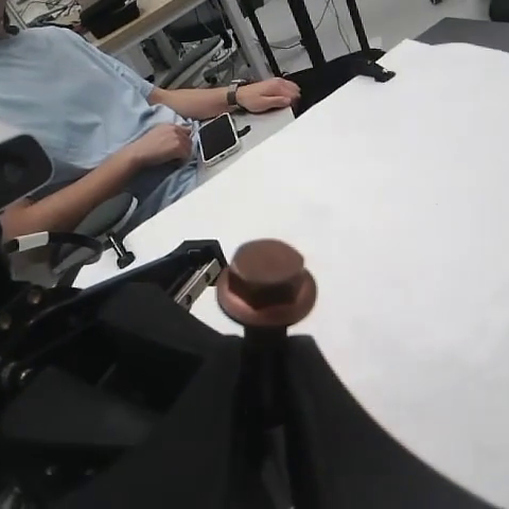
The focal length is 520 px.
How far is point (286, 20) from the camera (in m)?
3.152
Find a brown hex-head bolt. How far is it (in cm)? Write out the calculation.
Position in the image: (267, 288)
Edge pixels: (217, 283), (315, 283)
Size in the image = 315 − 217 = 98 px
True size ≈ 2.0 cm
Depth = focal length × true size / size in the image = 520 × 2.0 / 98 = 10.6 cm
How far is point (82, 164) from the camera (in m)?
1.011
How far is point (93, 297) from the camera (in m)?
0.182
